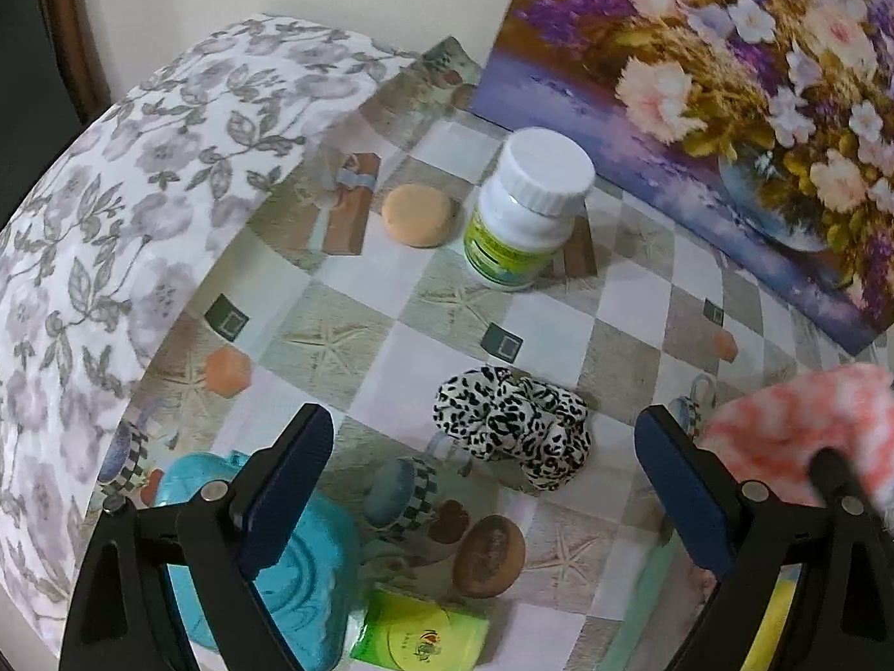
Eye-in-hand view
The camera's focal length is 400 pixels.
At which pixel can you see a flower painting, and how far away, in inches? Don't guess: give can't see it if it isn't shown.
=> 741,70, 9.3 in
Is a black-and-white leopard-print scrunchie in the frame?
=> Yes.
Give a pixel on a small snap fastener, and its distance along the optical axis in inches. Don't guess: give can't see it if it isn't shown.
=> can't see it
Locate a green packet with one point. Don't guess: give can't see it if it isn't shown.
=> 422,634
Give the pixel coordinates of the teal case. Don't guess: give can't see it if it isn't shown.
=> 302,553
